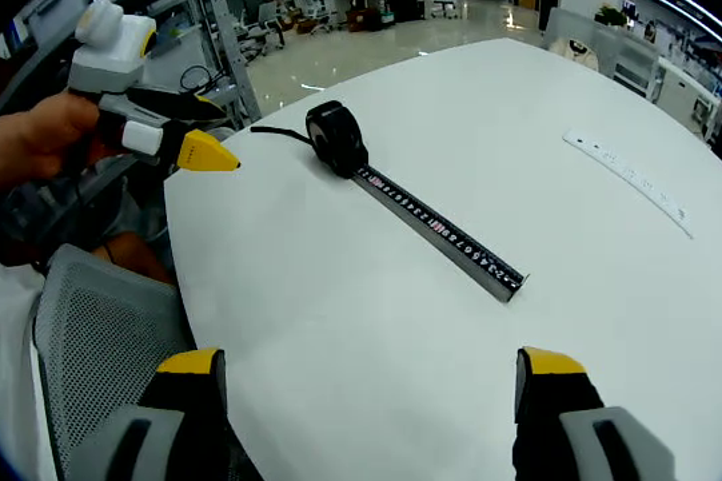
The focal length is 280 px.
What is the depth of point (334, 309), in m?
0.25
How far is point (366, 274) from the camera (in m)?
0.27
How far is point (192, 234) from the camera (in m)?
0.33
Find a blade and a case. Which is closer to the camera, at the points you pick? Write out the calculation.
Blade: at (435, 233), depth ≈ 27.5 cm
Case: at (335, 134), depth ≈ 32.2 cm
Depths: 27.5 < 32.2
Answer: blade
